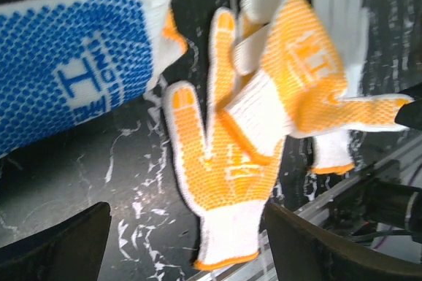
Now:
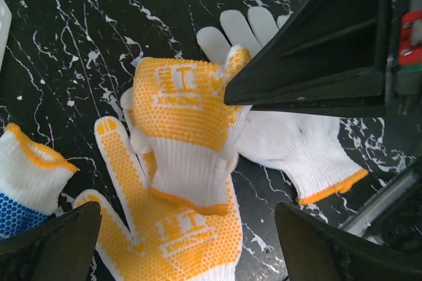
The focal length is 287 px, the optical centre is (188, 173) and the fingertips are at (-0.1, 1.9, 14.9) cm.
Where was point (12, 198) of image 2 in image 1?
[152, 59]
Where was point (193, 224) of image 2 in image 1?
[250, 158]
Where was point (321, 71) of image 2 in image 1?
out of view
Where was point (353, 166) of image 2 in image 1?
[349, 158]
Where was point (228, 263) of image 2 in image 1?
[261, 200]
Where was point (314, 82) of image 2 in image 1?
out of view
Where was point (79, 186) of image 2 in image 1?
[175, 72]
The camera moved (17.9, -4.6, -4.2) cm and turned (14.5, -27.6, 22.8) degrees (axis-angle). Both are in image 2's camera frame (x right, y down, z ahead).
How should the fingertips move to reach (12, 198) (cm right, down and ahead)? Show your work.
Same point in image 1: (152, 59)
Lens distortion: small
With the camera's turn undone = (152, 59) rotated by (-14.5, 27.6, -22.8) degrees = (263, 129)
Disparity in x = 263 - 12 = 251 px
Pixels from centre = 263 - 188 = 75 px
Depth = (focal length · move right - pixels from centre · move ahead) / disparity = (287 · 17.9 - 75 · (-4.2)) / 251 = (5137.3 - (-315)) / 251 = 5452.3 / 251 = 21.7 cm
Right of the camera = (x - centre x) · depth / focal length = (12 - 188) · 21.7 / 287 = -13.3 cm
Down from the camera = (y - centre y) · depth / focal length = (198 - 173) · 21.7 / 287 = 1.9 cm
Offset = (right, down, depth) - fingertips = (-13.3, 1.9, 21.7) - (-0.1, 1.9, 14.9) = (-13.2, 0.0, 6.8) cm
Between the fingers? no
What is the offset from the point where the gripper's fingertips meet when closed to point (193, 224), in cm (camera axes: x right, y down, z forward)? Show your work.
Same point in image 1: (250, 158)
Lens distortion: small
With the camera's turn undone = (250, 158) rotated by (-14.5, 27.6, -22.8) degrees = (426, 174)
Disparity in x = 426 - 193 = 233 px
Pixels from centre = 426 - 188 = 238 px
Depth = (focal length · move right - pixels from centre · move ahead) / disparity = (287 · 17.9 - 238 · (-4.2)) / 233 = (5137.3 - (-999.6)) / 233 = 6136.9 / 233 = 26.3 cm
Right of the camera = (x - centre x) · depth / focal length = (193 - 188) · 26.3 / 287 = 0.5 cm
Down from the camera = (y - centre y) · depth / focal length = (224 - 173) · 26.3 / 287 = 4.7 cm
Offset = (right, down, depth) - fingertips = (0.5, 4.7, 26.3) - (-0.1, 1.9, 14.9) = (0.6, 2.8, 11.4) cm
Between the fingers? no
